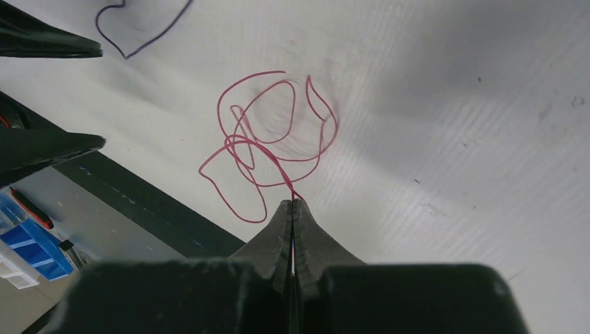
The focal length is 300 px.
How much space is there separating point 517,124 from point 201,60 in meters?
0.20

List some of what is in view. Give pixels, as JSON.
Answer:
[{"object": "red cable", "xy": [271, 140]}]

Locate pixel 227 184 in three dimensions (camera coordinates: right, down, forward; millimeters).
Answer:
(-65, 17, 295)

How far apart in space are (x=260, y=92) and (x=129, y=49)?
133 millimetres

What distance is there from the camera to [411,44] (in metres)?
0.15

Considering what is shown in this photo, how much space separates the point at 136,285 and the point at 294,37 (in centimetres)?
17.3

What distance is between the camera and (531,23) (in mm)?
124

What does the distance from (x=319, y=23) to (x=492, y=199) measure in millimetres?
144

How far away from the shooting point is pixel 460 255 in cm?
20.9

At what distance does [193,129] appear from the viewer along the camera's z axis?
27.3cm

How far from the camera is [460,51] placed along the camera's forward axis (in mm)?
142

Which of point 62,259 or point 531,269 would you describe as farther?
point 62,259

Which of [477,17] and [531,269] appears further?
[531,269]

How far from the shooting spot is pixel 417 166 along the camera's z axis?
186mm

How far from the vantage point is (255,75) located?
20.6 cm

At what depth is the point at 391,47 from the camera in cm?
15.5

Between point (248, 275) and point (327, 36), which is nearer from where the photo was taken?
point (248, 275)

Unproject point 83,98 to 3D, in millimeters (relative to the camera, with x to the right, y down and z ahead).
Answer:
(-240, -78, 339)
